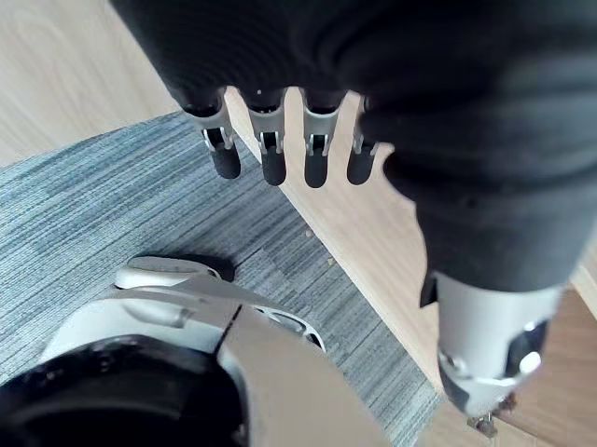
**Pixel (255,236) from pixel (79,313), distance, in meters? Digits only.**
0.506

**Pick the nearer of pixel (79,313) and pixel (34,410).**
pixel (34,410)

**Of pixel (322,84) and pixel (365,364), which sits deeper in the scene?**
pixel (365,364)

**Now find how far pixel (188,216) is from pixel (365,364). Report lengths in meters. Digits only.**
0.503

**Work out whether pixel (428,416) or pixel (188,216) is the more distant one.**
pixel (428,416)

**If I'm looking through this camera, how far away is pixel (255,236), in meters? Digits only.**
0.610

**Estimate how far pixel (428,416) lies from pixel (34,410) in the physical scene. Report lengths in meters. Digits only.**
0.797

